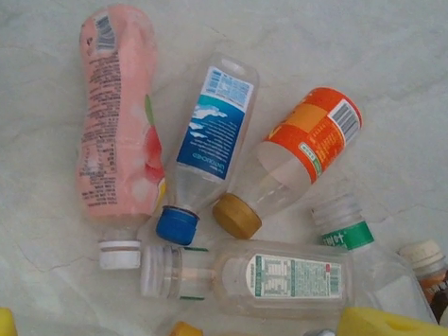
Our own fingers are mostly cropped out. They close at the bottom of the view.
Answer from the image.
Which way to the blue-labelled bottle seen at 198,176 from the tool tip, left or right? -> right
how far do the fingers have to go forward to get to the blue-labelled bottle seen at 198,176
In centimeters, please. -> 19.2 cm
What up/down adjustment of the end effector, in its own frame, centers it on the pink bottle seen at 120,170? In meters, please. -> down 0.032 m
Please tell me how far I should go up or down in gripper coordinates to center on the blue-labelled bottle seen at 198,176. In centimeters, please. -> down 4.6 cm
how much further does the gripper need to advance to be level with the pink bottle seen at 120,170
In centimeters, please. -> 17.1 cm
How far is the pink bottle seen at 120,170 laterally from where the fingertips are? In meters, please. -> left 0.037 m
